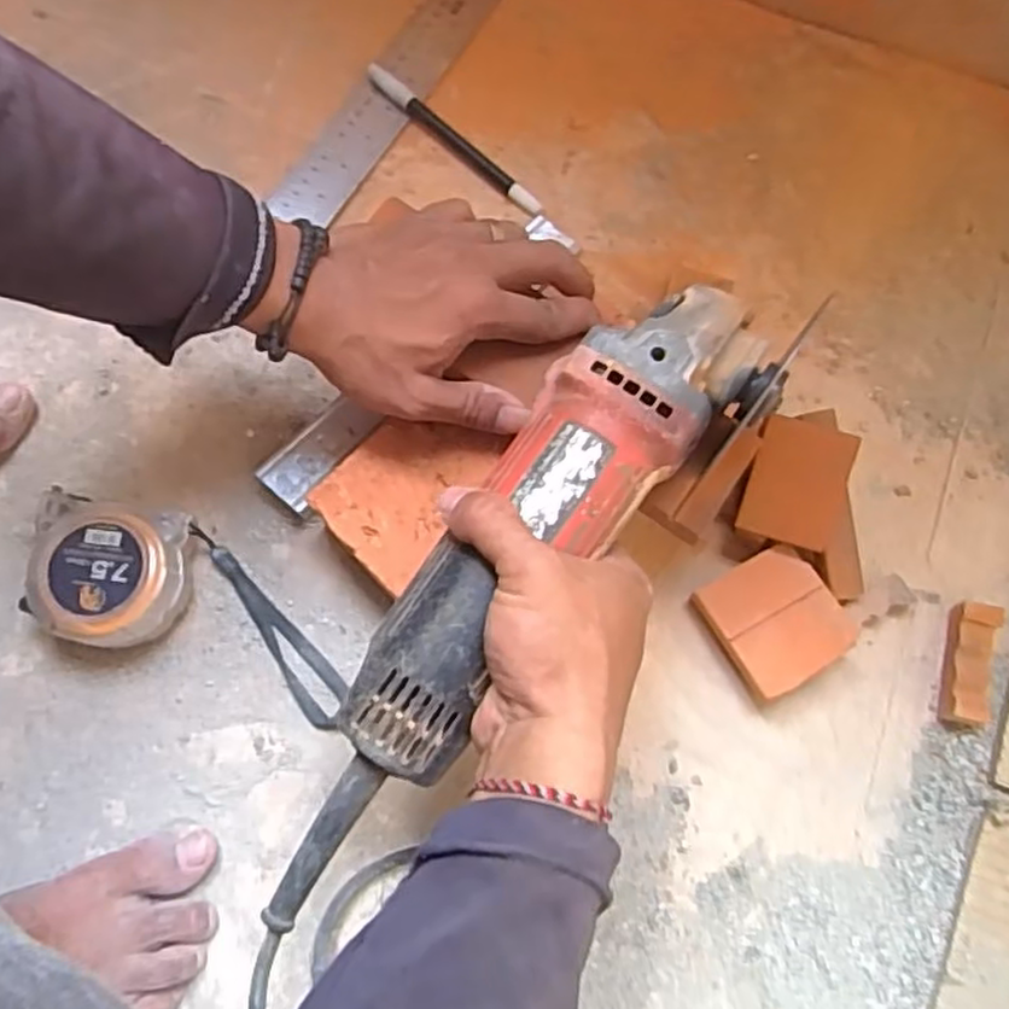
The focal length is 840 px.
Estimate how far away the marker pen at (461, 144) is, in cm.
53.3
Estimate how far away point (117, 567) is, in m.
0.42
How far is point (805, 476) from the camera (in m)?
0.43
